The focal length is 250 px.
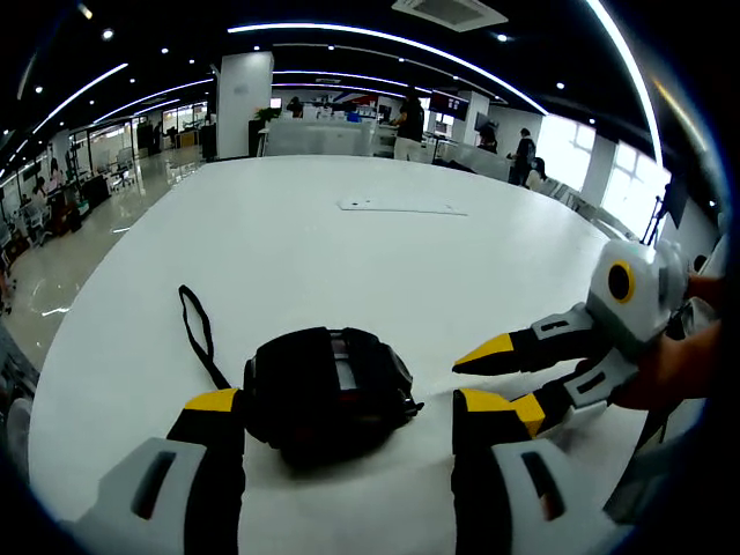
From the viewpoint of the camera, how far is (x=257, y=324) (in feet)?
0.68

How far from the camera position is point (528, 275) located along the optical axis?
0.34 meters

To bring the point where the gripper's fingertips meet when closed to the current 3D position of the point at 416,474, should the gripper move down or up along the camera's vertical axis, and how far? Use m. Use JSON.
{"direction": "down", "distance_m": 0.068}

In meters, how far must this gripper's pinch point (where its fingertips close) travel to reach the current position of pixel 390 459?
0.06

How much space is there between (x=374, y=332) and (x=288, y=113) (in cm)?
579.1

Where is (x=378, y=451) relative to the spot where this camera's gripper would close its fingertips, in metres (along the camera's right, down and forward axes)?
(0.009, 0.054, 0.018)

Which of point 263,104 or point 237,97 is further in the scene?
point 263,104

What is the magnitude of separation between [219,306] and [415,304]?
204 millimetres

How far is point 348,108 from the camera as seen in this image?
4845 millimetres

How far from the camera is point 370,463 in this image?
12.6cm

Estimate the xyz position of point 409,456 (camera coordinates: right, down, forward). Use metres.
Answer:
(0.033, 0.118, 0.132)

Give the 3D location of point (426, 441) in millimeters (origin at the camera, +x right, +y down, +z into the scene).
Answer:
(46, 112, 141)

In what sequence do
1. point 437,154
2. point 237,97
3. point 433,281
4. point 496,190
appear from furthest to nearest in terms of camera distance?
point 237,97, point 437,154, point 496,190, point 433,281

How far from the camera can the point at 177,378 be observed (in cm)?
14.6

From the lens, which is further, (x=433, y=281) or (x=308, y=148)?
(x=308, y=148)

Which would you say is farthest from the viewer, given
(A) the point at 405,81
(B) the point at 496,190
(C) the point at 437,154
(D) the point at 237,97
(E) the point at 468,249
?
(A) the point at 405,81

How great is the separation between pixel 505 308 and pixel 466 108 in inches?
166.57

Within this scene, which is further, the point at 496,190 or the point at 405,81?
the point at 405,81

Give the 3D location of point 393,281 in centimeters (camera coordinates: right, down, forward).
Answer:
(3.8, -0.1, 28.1)

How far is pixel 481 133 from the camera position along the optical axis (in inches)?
107.65

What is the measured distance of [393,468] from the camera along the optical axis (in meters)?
0.12

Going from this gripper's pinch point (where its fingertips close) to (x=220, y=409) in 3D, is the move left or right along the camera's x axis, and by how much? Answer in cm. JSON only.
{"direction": "left", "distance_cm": 6.1}

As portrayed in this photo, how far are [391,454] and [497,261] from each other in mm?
341

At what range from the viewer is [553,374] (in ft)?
0.61

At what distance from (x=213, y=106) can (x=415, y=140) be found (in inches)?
181.54

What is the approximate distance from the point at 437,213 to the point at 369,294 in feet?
1.06

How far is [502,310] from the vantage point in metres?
0.26
